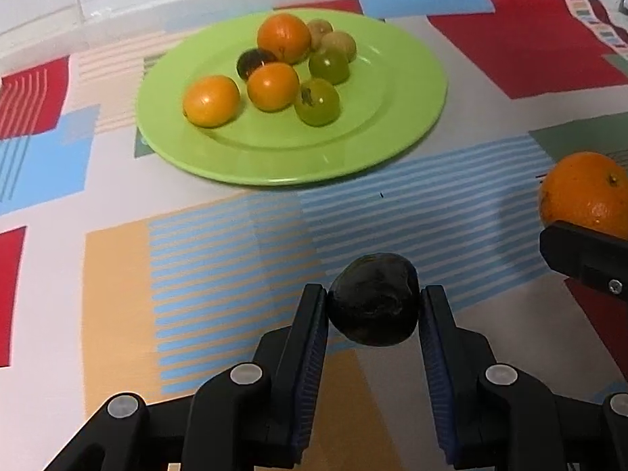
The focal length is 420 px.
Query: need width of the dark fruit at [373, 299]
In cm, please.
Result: 2.7 cm
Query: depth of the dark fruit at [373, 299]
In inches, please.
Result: 4.3 in
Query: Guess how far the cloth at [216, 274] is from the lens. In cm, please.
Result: 19.1 cm
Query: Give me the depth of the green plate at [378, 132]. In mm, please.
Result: 249 mm
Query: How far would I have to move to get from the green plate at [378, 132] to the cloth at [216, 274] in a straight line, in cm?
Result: 12.5 cm
